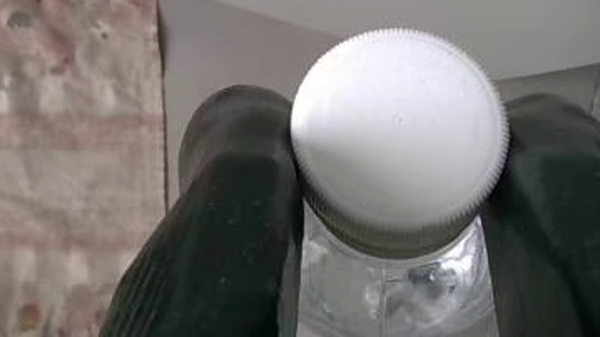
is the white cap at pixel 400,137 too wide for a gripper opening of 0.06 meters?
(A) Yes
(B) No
B
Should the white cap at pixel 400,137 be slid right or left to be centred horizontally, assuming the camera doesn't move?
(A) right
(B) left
B
